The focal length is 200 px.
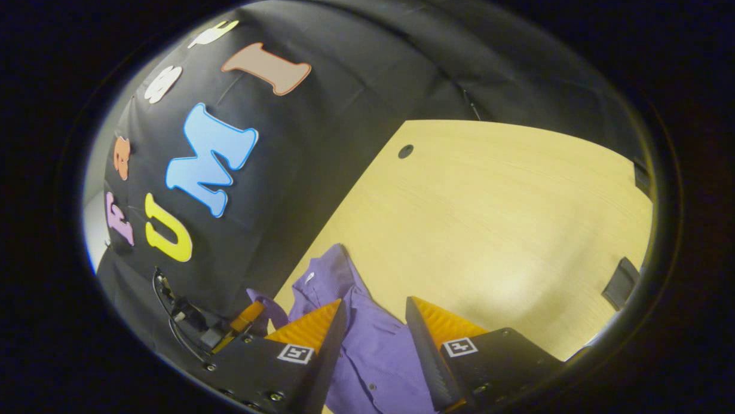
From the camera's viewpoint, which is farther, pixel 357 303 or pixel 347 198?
pixel 347 198

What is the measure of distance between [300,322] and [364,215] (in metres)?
0.424

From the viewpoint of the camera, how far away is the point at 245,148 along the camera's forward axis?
1.579 feet

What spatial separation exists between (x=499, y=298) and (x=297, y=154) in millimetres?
625

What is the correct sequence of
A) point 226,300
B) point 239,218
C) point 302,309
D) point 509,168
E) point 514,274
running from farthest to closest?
point 226,300, point 239,218, point 302,309, point 509,168, point 514,274

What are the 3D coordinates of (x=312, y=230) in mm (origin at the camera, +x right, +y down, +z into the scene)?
(-202, 98, 683)

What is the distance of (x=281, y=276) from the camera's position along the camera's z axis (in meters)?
0.712

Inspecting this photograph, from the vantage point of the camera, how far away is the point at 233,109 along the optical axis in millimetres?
410

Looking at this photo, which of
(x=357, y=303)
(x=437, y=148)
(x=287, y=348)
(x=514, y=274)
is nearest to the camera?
(x=287, y=348)

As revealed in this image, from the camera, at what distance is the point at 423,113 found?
0.600 m

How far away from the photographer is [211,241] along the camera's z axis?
55.1 cm

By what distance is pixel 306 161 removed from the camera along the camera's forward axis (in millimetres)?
578

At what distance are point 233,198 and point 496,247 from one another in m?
0.701

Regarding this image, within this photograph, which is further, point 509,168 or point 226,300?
point 226,300

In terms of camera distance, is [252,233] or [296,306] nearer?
[296,306]

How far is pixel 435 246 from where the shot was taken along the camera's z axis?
281 mm

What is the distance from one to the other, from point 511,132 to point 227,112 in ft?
2.400

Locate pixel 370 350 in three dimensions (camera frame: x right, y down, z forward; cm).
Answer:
(0.4, 25.4, 22.0)

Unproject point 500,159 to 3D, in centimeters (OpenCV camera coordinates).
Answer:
(21.9, -9.2, 25.4)

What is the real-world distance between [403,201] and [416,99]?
0.458m

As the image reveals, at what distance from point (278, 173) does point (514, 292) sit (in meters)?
0.650

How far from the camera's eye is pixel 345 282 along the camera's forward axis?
0.364m

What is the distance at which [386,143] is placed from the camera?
0.651 metres
